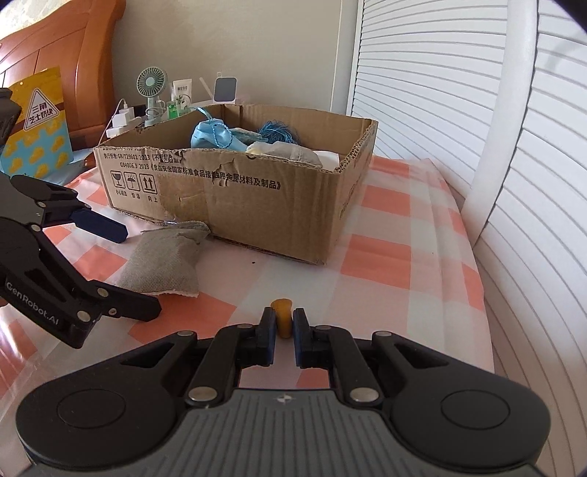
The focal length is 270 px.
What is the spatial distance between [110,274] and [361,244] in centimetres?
21.7

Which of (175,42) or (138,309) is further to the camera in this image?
(175,42)

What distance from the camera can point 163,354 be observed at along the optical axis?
0.076m

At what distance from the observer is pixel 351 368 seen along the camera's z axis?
0.068m

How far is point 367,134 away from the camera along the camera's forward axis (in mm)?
253

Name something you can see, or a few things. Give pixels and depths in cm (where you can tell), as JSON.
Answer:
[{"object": "cardboard box", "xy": [257, 198], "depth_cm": 18.6}, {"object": "small fan", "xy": [150, 92], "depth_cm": 68.0}, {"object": "small orange earplug", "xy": [281, 316]}, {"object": "yellow snack bag", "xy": [37, 125]}]

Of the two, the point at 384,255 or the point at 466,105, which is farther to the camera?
the point at 466,105

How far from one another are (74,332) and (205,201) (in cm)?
13.9

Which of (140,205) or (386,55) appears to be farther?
(386,55)

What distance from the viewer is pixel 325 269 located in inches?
8.15

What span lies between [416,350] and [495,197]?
0.942 ft

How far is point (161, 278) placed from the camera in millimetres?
161

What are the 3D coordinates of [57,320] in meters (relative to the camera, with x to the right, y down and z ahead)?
(-0.105, 0.032, 0.091)

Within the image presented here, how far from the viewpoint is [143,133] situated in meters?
0.279

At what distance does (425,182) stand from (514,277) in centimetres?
18.9

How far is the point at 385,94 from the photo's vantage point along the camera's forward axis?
603 mm

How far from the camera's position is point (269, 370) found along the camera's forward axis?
143 millimetres

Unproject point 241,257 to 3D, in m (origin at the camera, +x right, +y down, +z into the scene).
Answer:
(-0.034, 0.004, 0.218)
